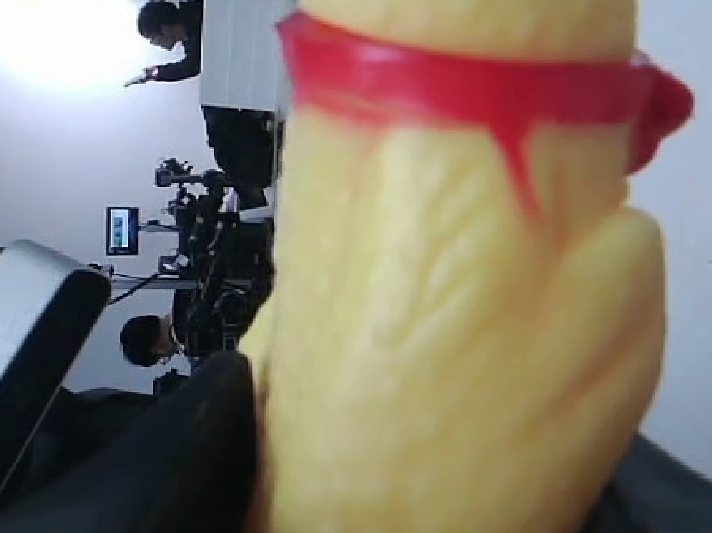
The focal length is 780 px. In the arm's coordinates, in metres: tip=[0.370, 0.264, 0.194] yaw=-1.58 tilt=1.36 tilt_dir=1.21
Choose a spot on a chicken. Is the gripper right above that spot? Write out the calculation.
Chicken: pixel (454, 345)
Going straight down, the gripper lands: right of the image
Error right in the image: about 0.047 m, ignoring height (the point only appears left of the landing spot because of the viewpoint)
Error up in the image: about 0.023 m
Image right, in the arm's axes = (cos(yaw), sin(yaw)) = (cos(-1.58), sin(-1.58)) = (-0.009, -1.000)
Image up, in the arm's axes = (-sin(yaw), cos(yaw)) = (1.000, -0.009)
Move = error right * image right + error up * image up = 0.047 * (-0.009, -1.000) + 0.023 * (1.000, -0.009) = (0.023, -0.047) m
Goal = tip + move = (0.370, 0.264) + (0.023, -0.047) = (0.393, 0.217) m
Distance to move = sqrt(0.023^2 + (-0.047)^2) = 0.052 m
Lined up (within 0.02 m)? 0.052 >= 0.02, so no
